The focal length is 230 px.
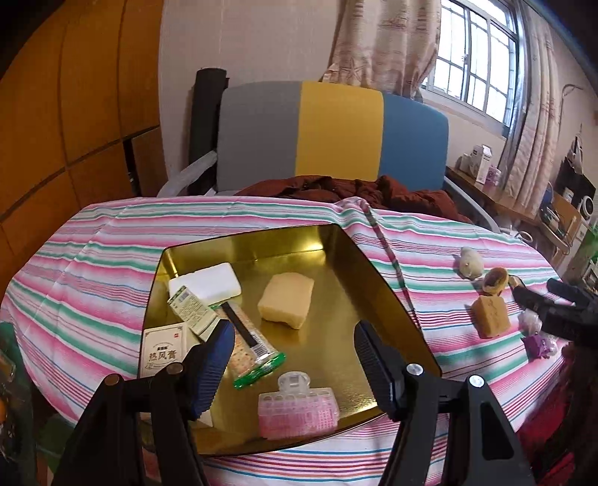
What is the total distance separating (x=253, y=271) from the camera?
0.341 metres

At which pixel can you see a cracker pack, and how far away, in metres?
(250, 348), 0.219 metres

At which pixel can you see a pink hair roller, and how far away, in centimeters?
[299, 409], 15.7 centimeters

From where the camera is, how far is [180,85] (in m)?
0.939

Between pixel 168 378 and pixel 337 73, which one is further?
pixel 337 73

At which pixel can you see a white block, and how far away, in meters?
(206, 286), 0.290 meters

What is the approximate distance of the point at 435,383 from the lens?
63mm

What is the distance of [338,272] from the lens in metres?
0.348

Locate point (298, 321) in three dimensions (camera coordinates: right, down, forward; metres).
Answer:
(0.005, 0.067, 0.250)

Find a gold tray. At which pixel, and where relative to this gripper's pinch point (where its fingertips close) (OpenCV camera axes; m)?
[392, 299], offset (0.113, 0.009, 0.113)

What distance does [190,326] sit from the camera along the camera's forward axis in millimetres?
207

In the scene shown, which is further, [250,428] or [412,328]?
[412,328]

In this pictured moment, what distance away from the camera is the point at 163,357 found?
17.0 centimetres

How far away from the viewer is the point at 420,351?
197 millimetres

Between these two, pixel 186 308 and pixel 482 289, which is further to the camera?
pixel 482 289

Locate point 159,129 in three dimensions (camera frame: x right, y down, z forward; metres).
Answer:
(-0.839, -0.825, 1.086)

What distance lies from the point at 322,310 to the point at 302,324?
0.149ft

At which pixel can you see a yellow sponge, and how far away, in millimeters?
[287,305], 255 millimeters

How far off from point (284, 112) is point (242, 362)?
997 millimetres

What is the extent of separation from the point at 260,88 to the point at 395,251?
3.111ft

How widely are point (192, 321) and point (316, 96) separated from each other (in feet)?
3.345

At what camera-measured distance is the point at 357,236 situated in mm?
422

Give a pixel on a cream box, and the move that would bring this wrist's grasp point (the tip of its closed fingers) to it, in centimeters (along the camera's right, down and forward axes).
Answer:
(163, 350), offset (-12.0, 4.7, 4.6)
